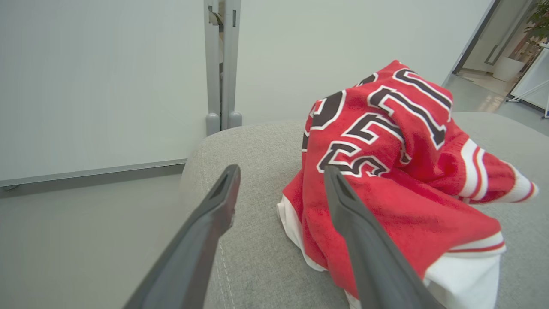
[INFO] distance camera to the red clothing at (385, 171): 15.0 cm.
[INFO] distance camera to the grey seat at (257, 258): 20.3 cm.
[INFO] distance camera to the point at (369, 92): 15.8 cm.
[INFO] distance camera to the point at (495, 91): 303.2 cm.
